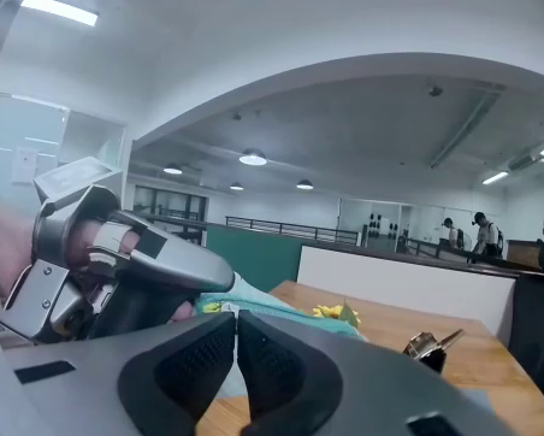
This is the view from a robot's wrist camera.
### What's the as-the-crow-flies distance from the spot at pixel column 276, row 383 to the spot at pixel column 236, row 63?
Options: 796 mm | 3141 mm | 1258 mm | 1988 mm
1988 mm

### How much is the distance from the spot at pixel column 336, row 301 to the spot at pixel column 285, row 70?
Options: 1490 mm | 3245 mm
1490 mm

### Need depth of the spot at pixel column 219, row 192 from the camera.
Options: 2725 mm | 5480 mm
5480 mm

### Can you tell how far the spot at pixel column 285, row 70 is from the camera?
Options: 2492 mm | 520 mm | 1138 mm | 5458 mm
1138 mm

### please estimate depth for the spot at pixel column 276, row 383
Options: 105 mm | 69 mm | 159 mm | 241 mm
69 mm

